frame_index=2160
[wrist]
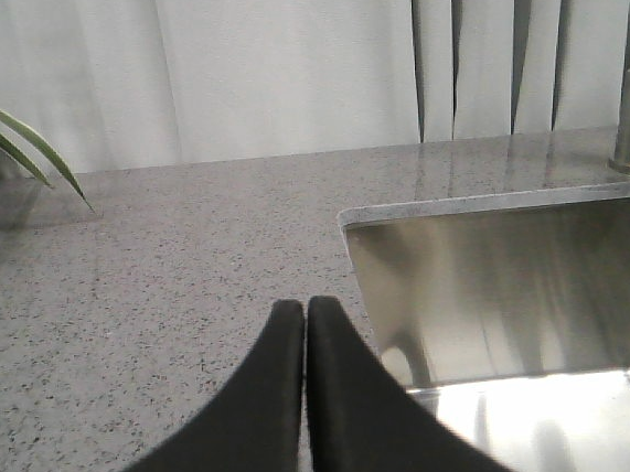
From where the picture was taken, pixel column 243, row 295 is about 35.8 centimeters away.
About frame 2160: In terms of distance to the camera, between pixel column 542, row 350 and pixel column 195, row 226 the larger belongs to pixel column 542, row 350.
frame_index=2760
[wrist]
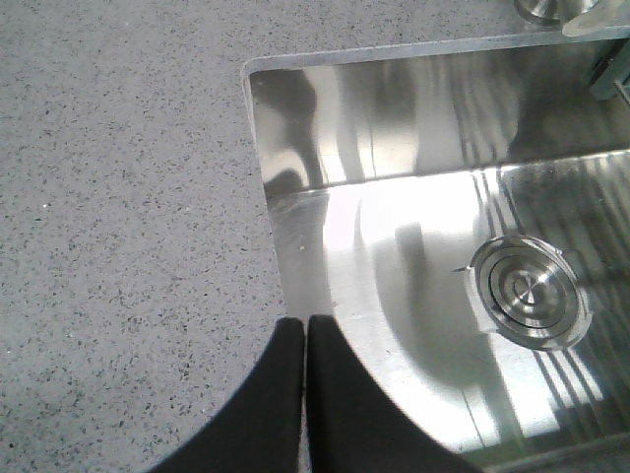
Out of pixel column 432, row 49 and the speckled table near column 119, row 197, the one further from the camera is pixel column 432, row 49.
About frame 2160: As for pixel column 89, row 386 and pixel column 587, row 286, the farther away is pixel column 587, row 286.
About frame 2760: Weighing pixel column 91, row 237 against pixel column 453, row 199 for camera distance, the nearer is pixel column 91, row 237.
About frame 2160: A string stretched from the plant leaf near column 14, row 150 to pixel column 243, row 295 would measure 34.8 centimeters.
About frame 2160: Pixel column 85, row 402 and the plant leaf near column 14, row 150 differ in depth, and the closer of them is pixel column 85, row 402.
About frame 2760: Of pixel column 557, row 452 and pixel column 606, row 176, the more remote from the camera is pixel column 606, row 176.
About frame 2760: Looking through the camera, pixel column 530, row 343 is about 51.2 centimeters away.
